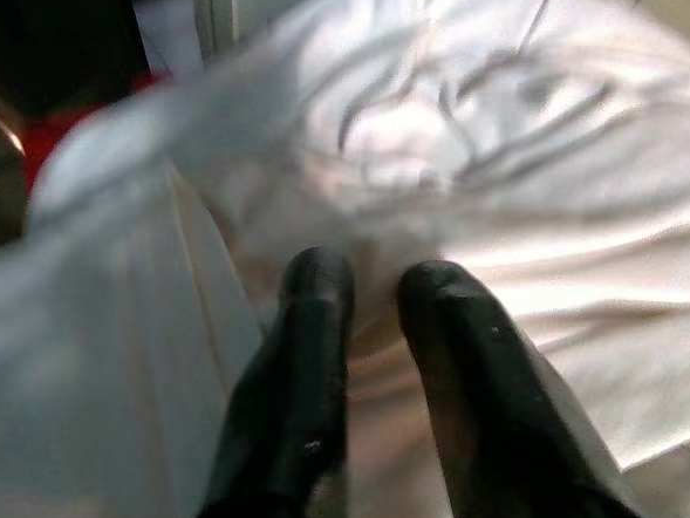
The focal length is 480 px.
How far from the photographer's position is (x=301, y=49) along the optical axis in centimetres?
20.2

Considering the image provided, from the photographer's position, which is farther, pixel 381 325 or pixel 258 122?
pixel 258 122

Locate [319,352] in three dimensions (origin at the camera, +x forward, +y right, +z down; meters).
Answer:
(0.067, -0.004, 0.013)

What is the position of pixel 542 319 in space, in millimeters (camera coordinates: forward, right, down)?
(109, 45, 14)

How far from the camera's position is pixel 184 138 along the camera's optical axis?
0.624 feet

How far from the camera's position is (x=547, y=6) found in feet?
0.660

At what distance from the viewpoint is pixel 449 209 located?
13.2 cm

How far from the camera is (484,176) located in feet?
0.486

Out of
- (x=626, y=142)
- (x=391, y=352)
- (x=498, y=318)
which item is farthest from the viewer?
(x=626, y=142)

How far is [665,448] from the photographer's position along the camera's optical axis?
0.089 m

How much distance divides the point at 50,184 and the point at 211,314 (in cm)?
13.4

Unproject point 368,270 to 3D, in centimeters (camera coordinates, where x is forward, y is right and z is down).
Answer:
(11.8, 0.6, 0.3)

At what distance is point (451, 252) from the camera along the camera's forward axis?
0.113m

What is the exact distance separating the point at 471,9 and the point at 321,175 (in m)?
0.115

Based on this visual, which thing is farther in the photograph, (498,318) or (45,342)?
(45,342)

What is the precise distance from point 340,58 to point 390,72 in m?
0.024

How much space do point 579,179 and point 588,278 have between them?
0.039 metres

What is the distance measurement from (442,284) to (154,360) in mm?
74

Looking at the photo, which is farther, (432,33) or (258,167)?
(432,33)

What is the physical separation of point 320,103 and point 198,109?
0.188 feet

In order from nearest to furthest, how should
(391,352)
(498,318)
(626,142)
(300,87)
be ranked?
1. (498,318)
2. (391,352)
3. (626,142)
4. (300,87)

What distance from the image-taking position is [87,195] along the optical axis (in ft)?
0.635

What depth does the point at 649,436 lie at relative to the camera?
0.090 metres
